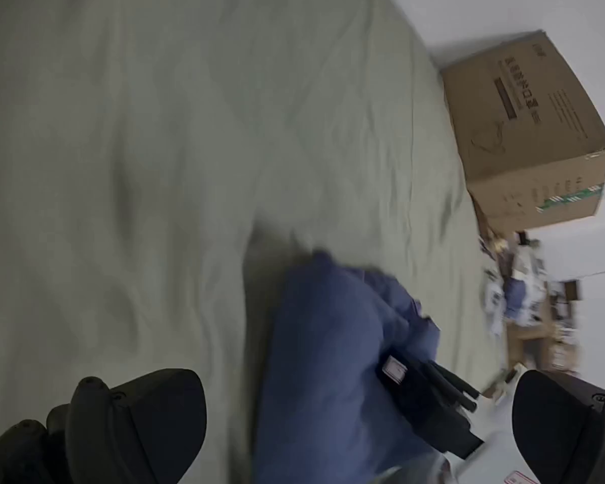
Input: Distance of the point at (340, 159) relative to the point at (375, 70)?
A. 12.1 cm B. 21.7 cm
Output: B. 21.7 cm
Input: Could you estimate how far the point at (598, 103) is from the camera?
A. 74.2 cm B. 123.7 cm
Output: A. 74.2 cm
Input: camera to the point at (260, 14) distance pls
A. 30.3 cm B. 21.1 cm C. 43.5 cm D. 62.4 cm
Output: B. 21.1 cm
